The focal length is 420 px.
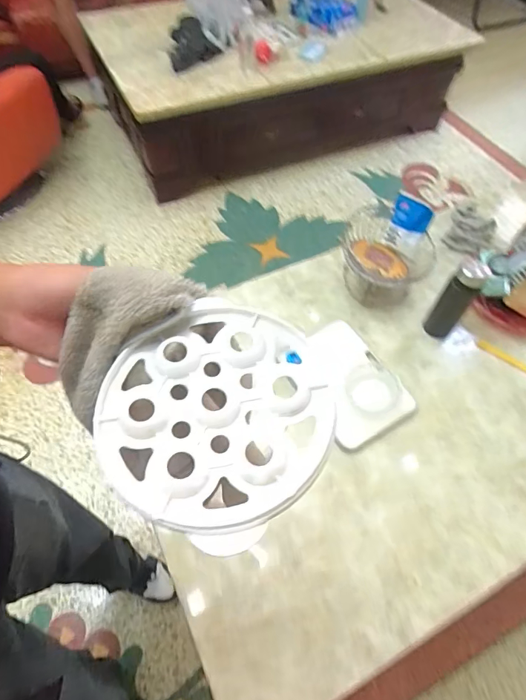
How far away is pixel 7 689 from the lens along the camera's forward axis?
45.1 cm

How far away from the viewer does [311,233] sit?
2.09 m

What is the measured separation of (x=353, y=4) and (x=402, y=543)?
2601 mm

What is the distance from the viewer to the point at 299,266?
1.24 m

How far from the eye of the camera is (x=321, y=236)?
2074 millimetres

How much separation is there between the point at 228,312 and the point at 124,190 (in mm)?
2080

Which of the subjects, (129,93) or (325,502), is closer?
(325,502)

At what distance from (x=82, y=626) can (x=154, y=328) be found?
4.079 feet

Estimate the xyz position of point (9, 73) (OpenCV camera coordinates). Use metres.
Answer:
(-0.954, -1.039, 1.561)

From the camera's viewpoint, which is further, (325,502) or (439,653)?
(439,653)

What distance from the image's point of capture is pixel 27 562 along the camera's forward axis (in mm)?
592

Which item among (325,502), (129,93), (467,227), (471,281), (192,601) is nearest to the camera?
(192,601)

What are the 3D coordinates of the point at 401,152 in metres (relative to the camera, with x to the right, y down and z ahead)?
(0.848, -1.210, 2.576)

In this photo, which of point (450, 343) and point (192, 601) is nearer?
point (192, 601)

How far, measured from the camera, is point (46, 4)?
2.13m

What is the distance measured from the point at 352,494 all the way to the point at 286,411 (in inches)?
27.49

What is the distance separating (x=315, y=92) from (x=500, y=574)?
1987 mm

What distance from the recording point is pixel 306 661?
28.76 inches

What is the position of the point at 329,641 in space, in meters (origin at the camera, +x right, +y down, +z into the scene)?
(0.117, 0.517, 0.747)

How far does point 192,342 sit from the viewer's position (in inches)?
11.36

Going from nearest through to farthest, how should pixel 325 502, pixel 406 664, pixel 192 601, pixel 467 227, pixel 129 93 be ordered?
1. pixel 192 601
2. pixel 325 502
3. pixel 406 664
4. pixel 467 227
5. pixel 129 93

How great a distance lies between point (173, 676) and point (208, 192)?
6.211 ft

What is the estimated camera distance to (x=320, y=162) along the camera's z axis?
7.487 ft
